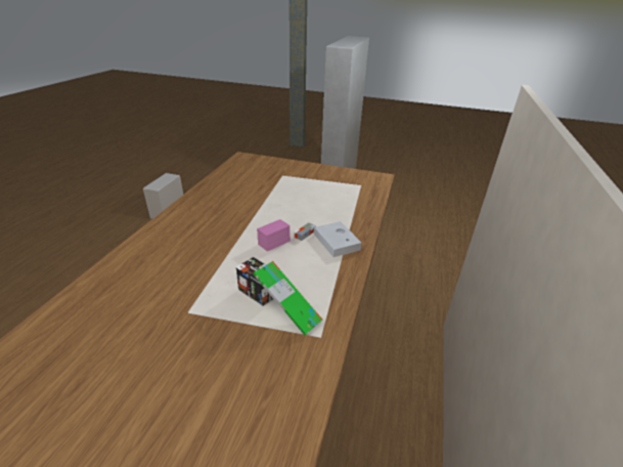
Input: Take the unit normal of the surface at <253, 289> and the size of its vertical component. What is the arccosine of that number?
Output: 90 degrees
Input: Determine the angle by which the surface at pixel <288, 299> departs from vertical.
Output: 62 degrees
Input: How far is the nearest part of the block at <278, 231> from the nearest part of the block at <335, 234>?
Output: 70 mm
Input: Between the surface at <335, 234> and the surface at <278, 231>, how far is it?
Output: 146 mm
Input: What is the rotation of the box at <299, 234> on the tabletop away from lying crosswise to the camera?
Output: 53 degrees
